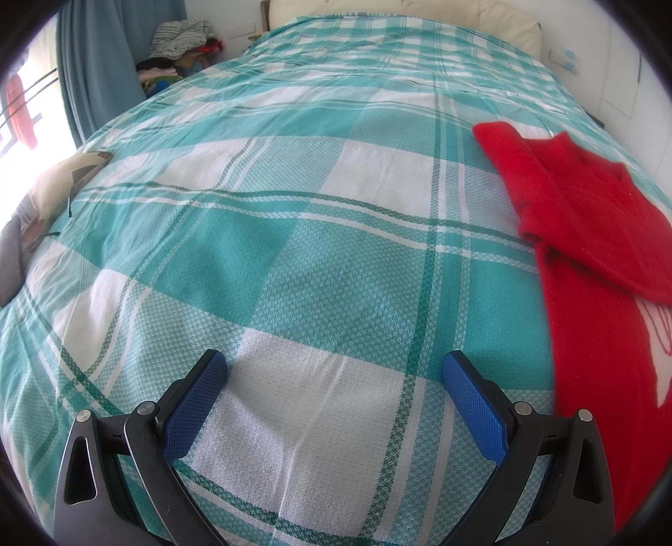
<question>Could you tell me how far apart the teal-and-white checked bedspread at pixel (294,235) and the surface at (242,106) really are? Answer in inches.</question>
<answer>11.1</answer>
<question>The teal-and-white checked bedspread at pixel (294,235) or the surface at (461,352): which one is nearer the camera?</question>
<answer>surface at (461,352)</answer>
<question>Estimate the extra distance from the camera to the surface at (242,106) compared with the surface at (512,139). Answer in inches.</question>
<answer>5.5</answer>
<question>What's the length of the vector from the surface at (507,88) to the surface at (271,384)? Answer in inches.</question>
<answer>31.5</answer>
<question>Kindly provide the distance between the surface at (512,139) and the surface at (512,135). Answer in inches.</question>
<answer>0.4</answer>
